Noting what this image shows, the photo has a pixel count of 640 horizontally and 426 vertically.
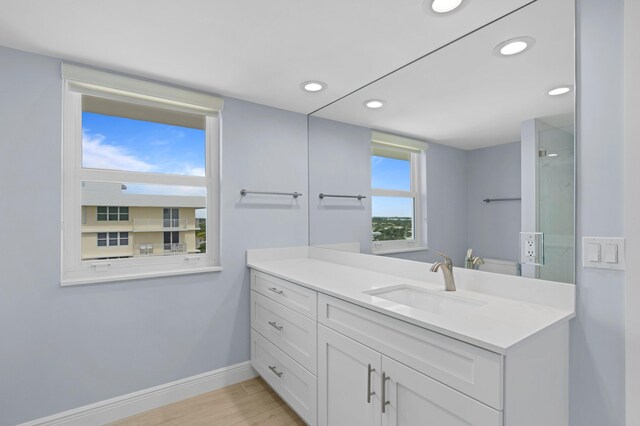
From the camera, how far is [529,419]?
103 cm

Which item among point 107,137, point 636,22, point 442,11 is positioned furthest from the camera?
point 107,137

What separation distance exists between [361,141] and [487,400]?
1846 mm

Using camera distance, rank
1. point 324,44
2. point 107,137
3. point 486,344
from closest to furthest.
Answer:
point 486,344 < point 324,44 < point 107,137

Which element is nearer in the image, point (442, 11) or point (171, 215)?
point (442, 11)

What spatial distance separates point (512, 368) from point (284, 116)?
2422 mm

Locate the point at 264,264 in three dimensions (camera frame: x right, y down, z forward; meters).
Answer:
(-0.44, 0.41, 2.48)

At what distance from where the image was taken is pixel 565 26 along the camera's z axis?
4.26ft

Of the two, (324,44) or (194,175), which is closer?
(324,44)

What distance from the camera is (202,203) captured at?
2438mm

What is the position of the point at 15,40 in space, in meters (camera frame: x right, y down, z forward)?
(-1.63, -0.92, 1.68)

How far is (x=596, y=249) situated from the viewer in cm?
122

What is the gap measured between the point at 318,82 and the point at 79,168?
1656 millimetres

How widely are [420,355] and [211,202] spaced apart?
1.89 m

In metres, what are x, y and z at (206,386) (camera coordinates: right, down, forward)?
(-0.84, 1.28, 2.33)

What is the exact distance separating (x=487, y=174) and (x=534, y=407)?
1020mm

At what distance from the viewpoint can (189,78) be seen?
84.5 inches

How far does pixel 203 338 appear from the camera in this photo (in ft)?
7.69

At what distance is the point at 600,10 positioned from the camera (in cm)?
122

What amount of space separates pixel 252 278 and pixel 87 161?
1375mm

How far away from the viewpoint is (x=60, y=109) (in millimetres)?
1875

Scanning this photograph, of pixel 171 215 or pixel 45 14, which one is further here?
pixel 171 215

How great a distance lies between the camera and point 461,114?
177 centimetres
